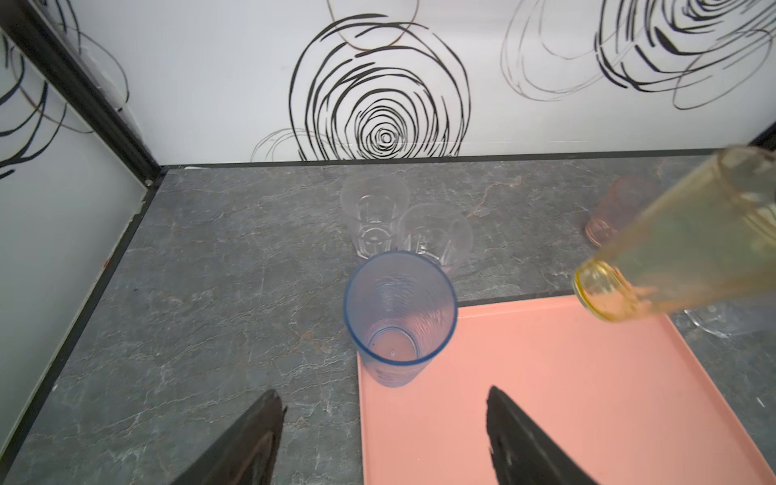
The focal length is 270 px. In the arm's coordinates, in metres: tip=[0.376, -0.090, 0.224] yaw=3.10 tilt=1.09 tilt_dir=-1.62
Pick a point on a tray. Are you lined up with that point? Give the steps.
Tray: at (615, 388)
Where the gripper would land if lowered straight down: (377, 437)
Gap right in the picture ~ 0.263 m
Gap up in the picture ~ 0.040 m
Picture right, in the arm's axes = (cos(yaw), sin(yaw)) = (cos(3.10), sin(3.10)) = (-0.999, 0.042)
Picture up, in the arm's axes = (-sin(yaw), cos(yaw)) = (-0.042, -0.999)
Move = gap right * picture right + gap up * picture up = 0.263 * (-0.999, 0.042) + 0.040 * (-0.042, -0.999) = (-0.264, -0.029) m
Goal = tip + move = (0.376, -0.090) + (-0.264, -0.029) = (0.112, -0.119) m
Distance to move = sqrt((-0.264)**2 + (-0.029)**2) = 0.266 m
Lined up (within 0.02 m)? 0.266 >= 0.02, so no
